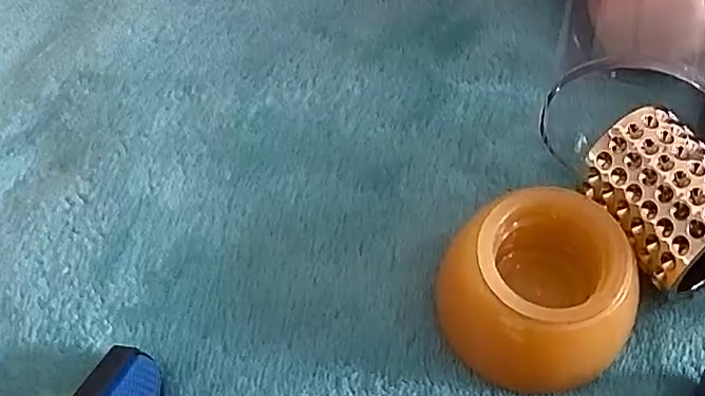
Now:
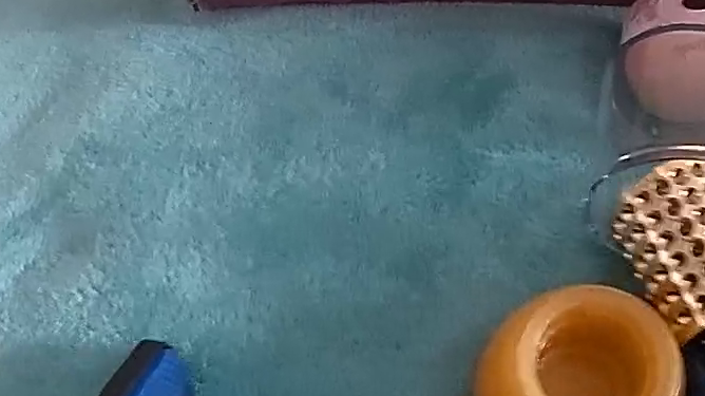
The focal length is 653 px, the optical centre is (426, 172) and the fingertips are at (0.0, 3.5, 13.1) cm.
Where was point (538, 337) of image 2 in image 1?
[496, 232]
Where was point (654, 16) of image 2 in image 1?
out of view
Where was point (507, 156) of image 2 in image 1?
[473, 87]
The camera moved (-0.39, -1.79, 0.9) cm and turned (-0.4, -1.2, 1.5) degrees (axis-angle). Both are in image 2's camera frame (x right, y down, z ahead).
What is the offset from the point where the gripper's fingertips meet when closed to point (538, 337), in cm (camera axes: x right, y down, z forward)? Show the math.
Match in image 1: (496, 232)
Lens distortion: small
Without the rotation = (496, 232) rotated by (0.4, 1.2, -1.5) degrees = (511, 226)
Parallax in y = 226 - 337 = -111 px
Pixels from centre = 226 - 172 = 54 px
Depth = (focal length * move down - pixels from centre * move ahead) / parallax = (653 * (-1.79) - 54 * 0.9) / (-111) = (-1168.87 - 48.6) / (-111) = -1217.47 / (-111) = 11.0 cm
Right of the camera: about 2.0 cm
Down from the camera: about 2.9 cm
From the fingertips = (right, down, depth) - fingertips = (2.0, 2.9, 11.0) - (0.0, 3.5, 13.1) = (2.0, -0.6, -2.1) cm
Between the fingers? maybe
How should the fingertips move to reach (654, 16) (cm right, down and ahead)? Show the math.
Match in image 1: out of view, so can't triangulate
Depth by eye: about 14.4 cm
Right of the camera: about 5.4 cm
Down from the camera: about -3.7 cm
From the fingertips = (right, down, depth) - fingertips = (5.4, -3.7, 14.4) - (0.0, 3.5, 13.1) = (5.4, -7.2, 1.3) cm
Between the fingers? no
